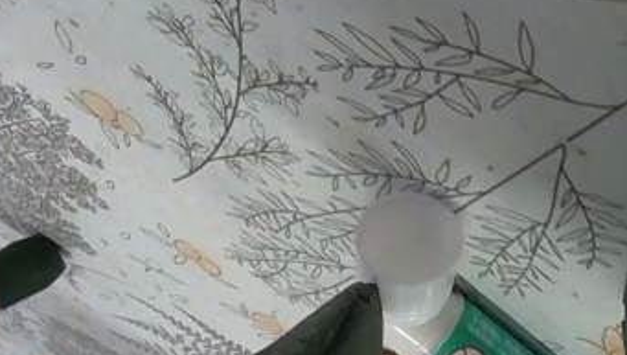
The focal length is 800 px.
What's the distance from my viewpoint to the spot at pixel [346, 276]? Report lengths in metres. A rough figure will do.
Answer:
About 0.20 m.
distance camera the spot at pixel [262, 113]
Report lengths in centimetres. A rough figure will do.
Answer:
About 16 cm.
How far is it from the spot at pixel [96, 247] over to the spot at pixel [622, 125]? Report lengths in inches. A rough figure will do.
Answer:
About 9 in.
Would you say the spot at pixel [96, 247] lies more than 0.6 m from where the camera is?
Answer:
No.
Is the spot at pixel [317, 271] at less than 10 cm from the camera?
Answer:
No.
